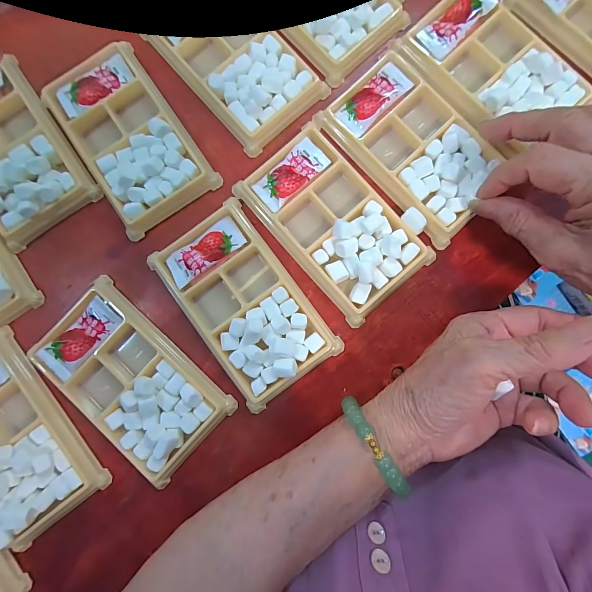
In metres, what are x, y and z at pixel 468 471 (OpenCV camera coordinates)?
(0.121, 0.123, 0.226)

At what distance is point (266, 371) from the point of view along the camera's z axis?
0.225m

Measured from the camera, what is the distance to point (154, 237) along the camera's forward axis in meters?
0.246

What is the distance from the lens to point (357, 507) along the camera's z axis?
189mm

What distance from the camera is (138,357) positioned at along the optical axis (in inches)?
9.69

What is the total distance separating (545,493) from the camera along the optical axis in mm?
199

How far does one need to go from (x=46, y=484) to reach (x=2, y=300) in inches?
5.20

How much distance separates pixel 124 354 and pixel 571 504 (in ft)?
1.001

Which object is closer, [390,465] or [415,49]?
[390,465]

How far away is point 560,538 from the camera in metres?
0.178

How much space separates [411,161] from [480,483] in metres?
0.228

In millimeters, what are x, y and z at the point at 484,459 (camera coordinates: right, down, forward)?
(132, 114, 227)

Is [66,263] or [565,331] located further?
[66,263]

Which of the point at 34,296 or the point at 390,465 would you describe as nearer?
the point at 390,465

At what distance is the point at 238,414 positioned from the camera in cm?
23.4

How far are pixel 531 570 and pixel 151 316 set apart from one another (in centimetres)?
27.4

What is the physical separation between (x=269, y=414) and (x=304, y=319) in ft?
0.241

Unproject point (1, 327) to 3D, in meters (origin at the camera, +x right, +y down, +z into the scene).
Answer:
(-0.218, 0.023, 0.240)

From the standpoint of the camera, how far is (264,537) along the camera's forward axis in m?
0.175

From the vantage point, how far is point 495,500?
20.4 cm

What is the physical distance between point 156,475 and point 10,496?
10.0 centimetres
